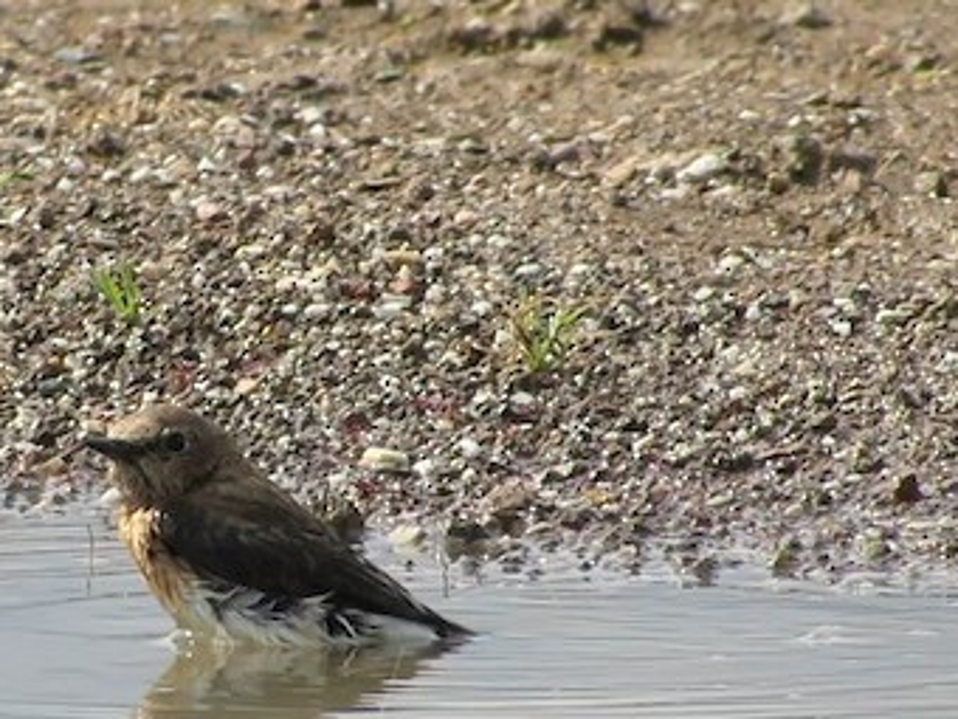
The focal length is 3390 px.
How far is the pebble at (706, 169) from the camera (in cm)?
1179.7
